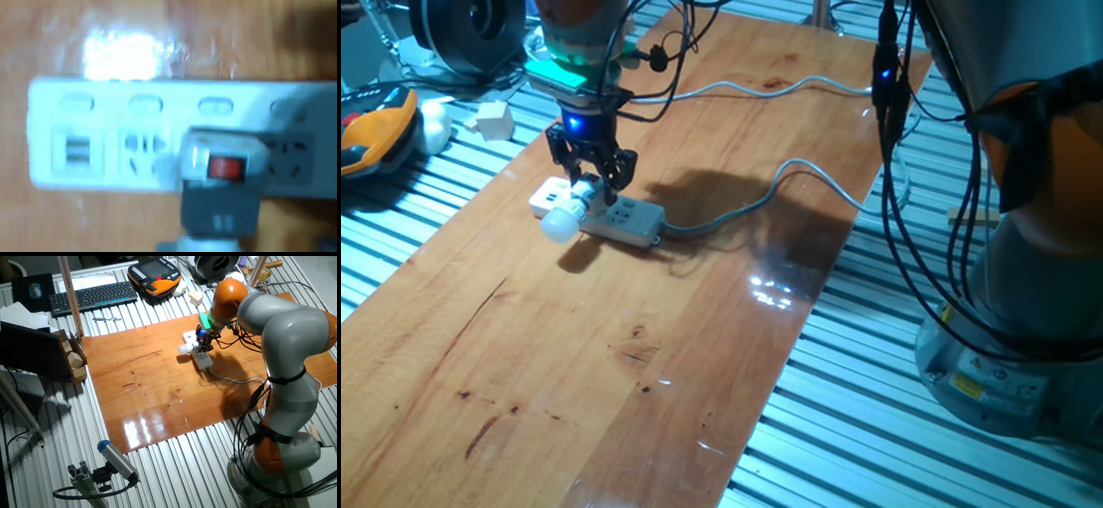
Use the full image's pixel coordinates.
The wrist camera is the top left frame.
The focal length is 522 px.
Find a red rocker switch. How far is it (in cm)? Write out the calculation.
Pixel: (227, 166)
Edges: (209, 168), (244, 168)
Apparent size = 244 - 209 = 35 px
True size ≈ 1.7 cm
Distance from the camera = focal length · true size / apparent size = 522 · 1.7 / 35 = 25.4 cm
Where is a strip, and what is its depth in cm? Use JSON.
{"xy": [124, 136], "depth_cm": 31.8}
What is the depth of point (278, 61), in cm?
33.4
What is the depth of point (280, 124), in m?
0.308
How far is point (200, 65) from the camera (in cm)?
33.8
